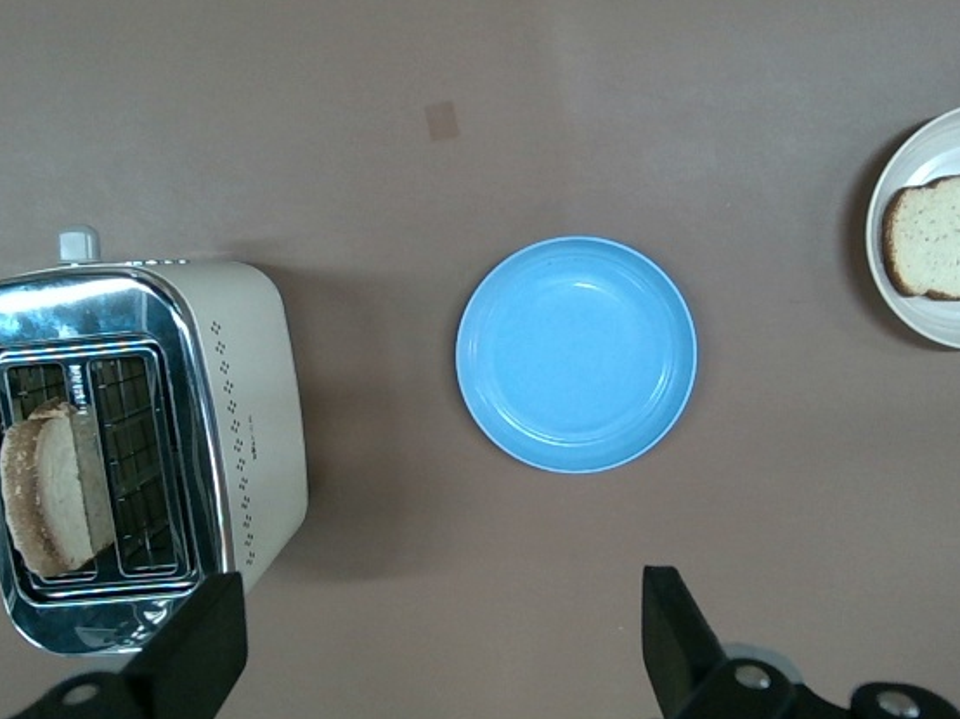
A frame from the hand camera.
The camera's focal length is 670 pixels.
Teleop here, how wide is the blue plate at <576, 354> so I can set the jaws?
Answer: 202mm
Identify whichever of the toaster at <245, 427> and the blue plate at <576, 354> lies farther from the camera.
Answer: the blue plate
